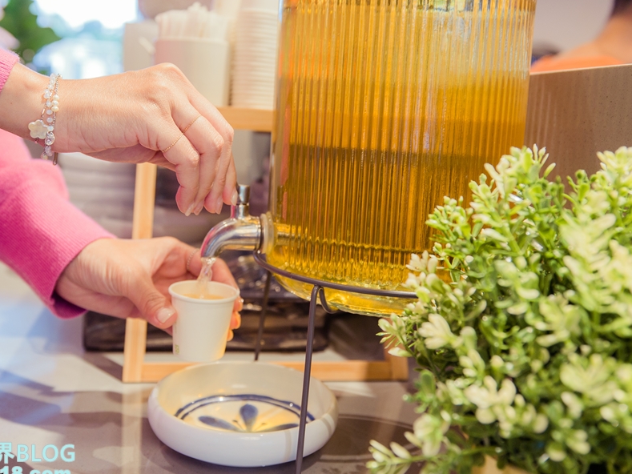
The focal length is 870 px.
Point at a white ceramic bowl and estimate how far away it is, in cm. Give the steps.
Pixel: (239, 414)
Edges: (147, 410), (336, 415)
Size in the image = sqrt((336 - 147)**2 + (415 - 410)**2) = 189 px
Physical size ~ 15.0 cm
Depth = focal length * physical size / size in the image = 870 * 15.0 / 189 = 69.0 cm
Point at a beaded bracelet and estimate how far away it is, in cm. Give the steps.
Pixel: (47, 118)
Edges: (42, 158), (53, 74)
Size in the image = sqrt((53 - 42)**2 + (158 - 74)**2) = 85 px
Physical size ~ 5.6 cm
Depth = focal length * physical size / size in the image = 870 * 5.6 / 85 = 57.3 cm
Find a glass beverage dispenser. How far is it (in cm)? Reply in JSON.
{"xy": [391, 77], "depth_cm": 56.0}
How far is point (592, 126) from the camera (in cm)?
62.2
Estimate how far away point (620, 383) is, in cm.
40.1
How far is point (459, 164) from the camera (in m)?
0.565
